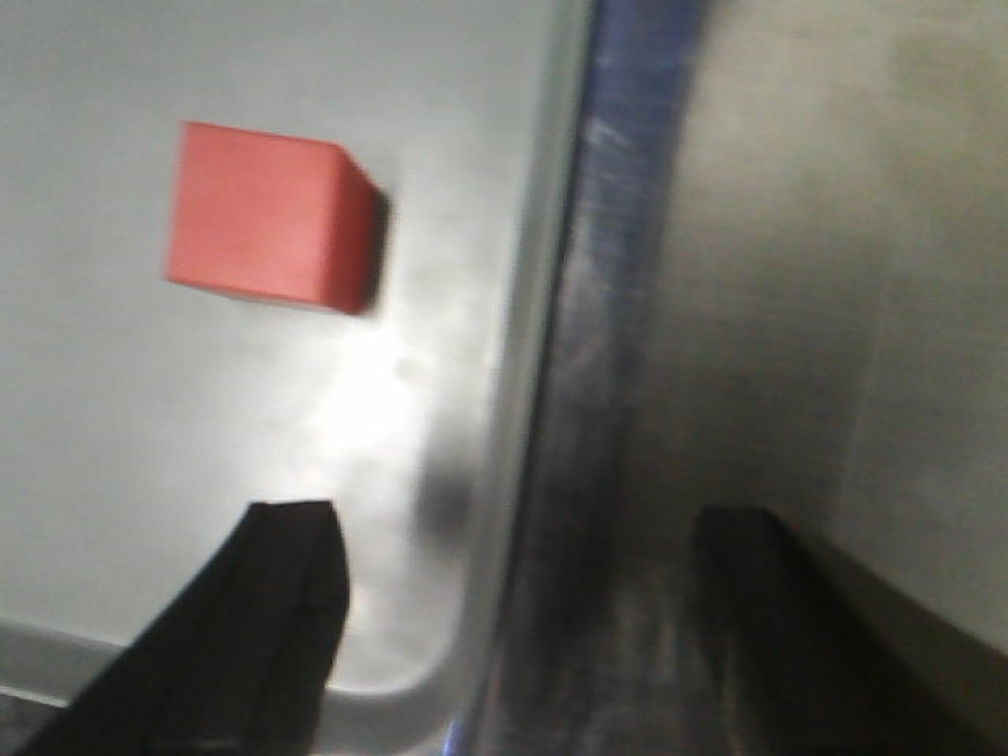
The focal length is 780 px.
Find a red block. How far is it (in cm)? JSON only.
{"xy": [274, 211], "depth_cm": 16.6}
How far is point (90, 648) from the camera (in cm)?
19.8
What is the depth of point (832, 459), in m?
0.197
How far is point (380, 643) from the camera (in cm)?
19.8
